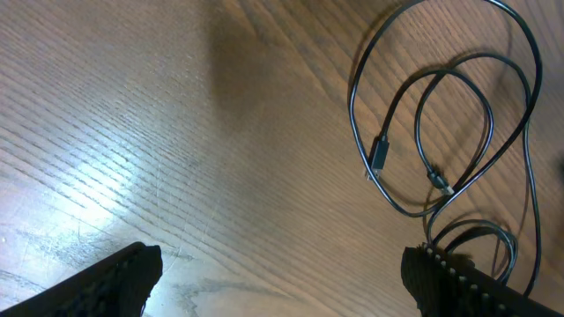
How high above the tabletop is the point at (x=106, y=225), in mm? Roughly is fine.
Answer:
0 mm.
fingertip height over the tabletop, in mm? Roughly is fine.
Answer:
153 mm.
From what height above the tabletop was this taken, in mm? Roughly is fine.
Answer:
233 mm.
